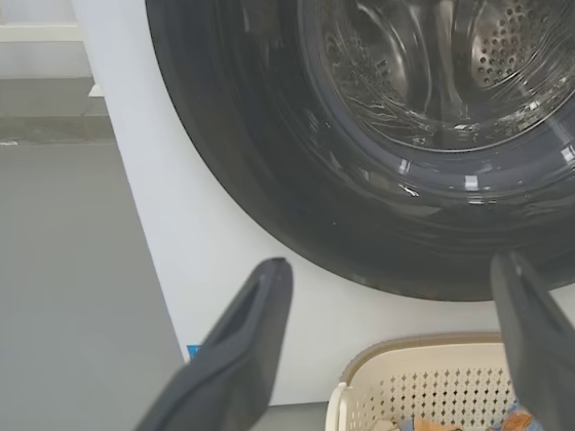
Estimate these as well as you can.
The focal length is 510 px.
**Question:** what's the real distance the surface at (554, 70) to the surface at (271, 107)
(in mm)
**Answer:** Roughly 250 millimeters in a straight line.

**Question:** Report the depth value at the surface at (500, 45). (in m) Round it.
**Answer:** Estimated at 0.40 meters.

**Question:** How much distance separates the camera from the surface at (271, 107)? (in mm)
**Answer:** Approximately 386 millimeters.

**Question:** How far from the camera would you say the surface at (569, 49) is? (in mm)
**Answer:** About 397 millimeters.

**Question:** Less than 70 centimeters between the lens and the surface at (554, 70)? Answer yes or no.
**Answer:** Yes

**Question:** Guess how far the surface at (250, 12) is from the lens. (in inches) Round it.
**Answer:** 14 inches, roughly.

